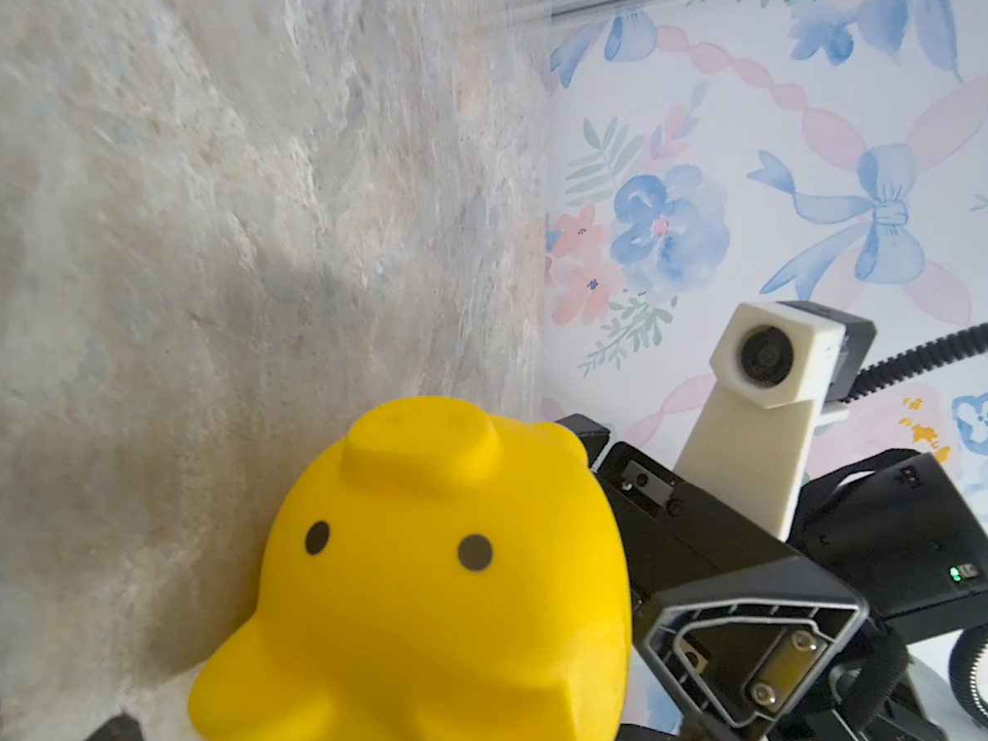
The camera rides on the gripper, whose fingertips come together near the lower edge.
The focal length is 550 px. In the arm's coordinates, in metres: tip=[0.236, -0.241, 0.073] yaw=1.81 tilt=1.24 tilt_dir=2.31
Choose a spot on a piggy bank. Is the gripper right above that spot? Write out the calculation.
Piggy bank: pixel (427, 652)
Spot straight below the gripper: (244, 700)
Error right in the image ≈ 0.011 m
Error up in the image ≈ 0.010 m
Image right, in the arm's axes = (cos(yaw), sin(yaw)) = (cos(1.81), sin(1.81)) = (-0.237, 0.972)
Image up, in the arm's axes = (-sin(yaw), cos(yaw)) = (-0.972, -0.237)
Move = error right * image right + error up * image up = 0.011 * (-0.237, 0.972) + 0.010 * (-0.972, -0.237) = (-0.012, 0.008) m
Target = tip + move = (0.236, -0.241) + (-0.012, 0.008) = (0.224, -0.233) m
Distance to move = sqrt((-0.012)^2 + 0.008^2) = 0.014 m
Lined up (within 0.02 m)? 0.014 < 0.02, so yes
